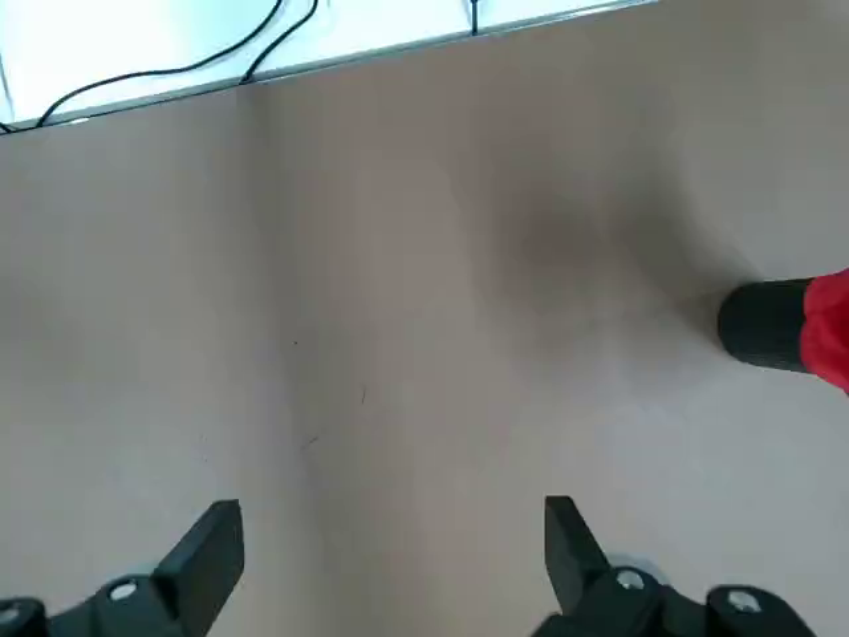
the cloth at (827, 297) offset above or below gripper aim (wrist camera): Up by 2.0 inches
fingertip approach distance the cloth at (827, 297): 5.7 inches
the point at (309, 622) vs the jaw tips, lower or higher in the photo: Lower
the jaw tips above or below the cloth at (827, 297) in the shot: Below
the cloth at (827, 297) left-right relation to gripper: Right
